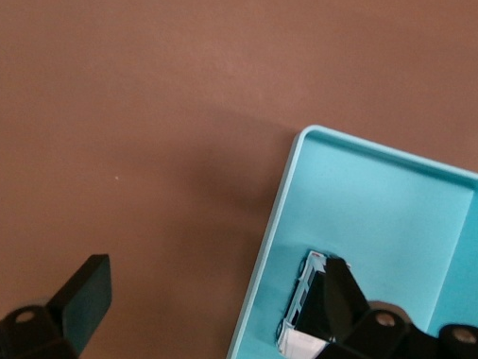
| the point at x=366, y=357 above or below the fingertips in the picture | Below. |
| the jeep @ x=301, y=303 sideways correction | Right: 2.9 in. |
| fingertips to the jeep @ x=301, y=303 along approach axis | 8.2 in. |
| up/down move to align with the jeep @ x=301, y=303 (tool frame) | Down: 5.8 in. |
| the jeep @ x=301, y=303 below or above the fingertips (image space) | Below. |
